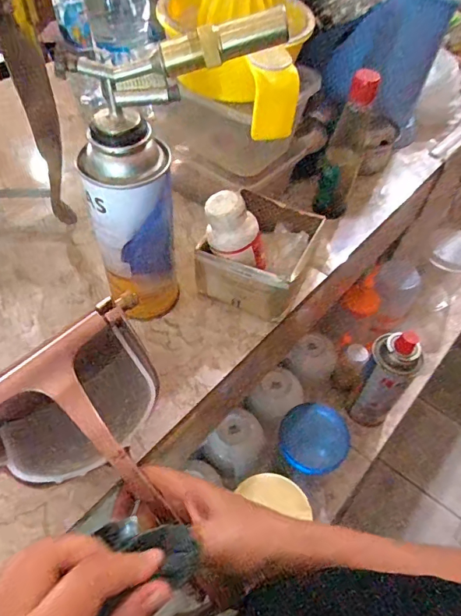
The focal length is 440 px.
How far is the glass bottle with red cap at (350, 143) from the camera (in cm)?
47.0
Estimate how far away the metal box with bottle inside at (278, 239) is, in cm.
43.5
